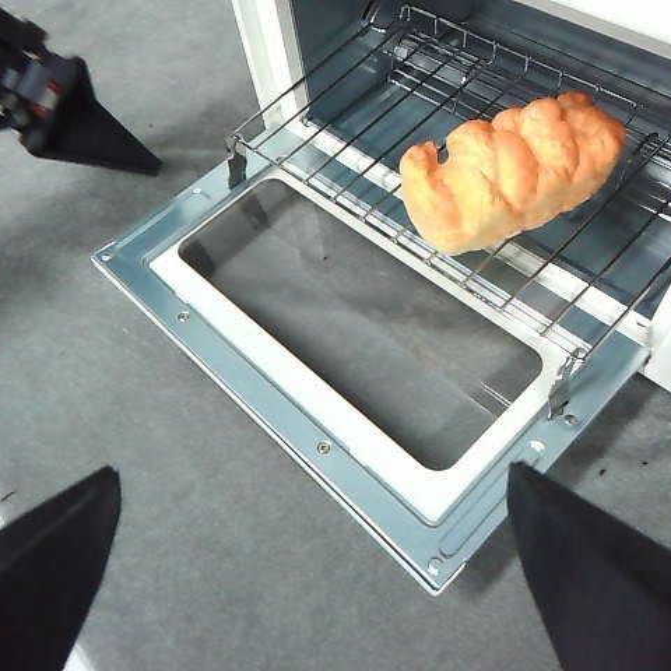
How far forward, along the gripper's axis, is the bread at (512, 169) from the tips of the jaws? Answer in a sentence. Moving straight along its axis, the tool tip reaches the level of the bread at (512, 169) after 19.5cm.
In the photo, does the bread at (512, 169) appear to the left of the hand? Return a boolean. false
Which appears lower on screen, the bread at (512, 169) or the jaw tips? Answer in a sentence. The jaw tips are lower in the photo.
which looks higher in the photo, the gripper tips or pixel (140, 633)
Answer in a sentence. In the photo, the gripper tips appear higher than pixel (140, 633).
